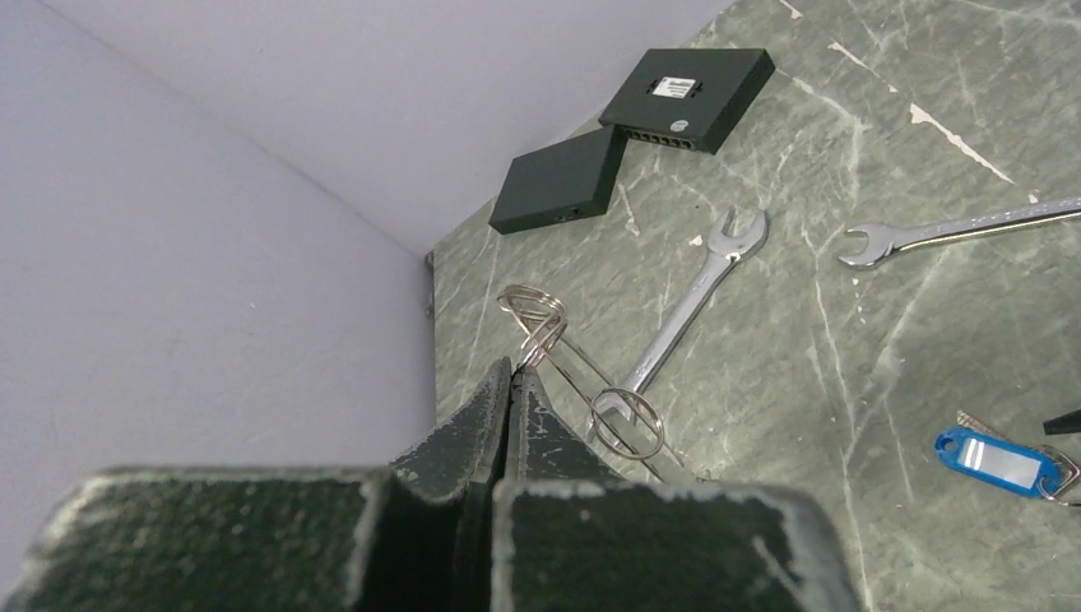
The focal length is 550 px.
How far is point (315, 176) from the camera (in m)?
0.688
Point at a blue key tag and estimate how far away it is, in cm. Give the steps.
Position in the image: (1011, 466)
Edge pixels: (991, 484), (1005, 441)
Size in pixels = sqrt((1005 - 991)^2 + (484 - 441)^2) = 45 px
Actual size ≈ 2.2 cm
Depth = focal length * actual size / size in pixels = 550 * 2.2 / 45 = 26.9 cm
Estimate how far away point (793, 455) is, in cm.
33.8
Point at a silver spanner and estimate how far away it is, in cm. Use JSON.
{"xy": [891, 241], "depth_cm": 35.4}
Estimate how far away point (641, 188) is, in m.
0.547
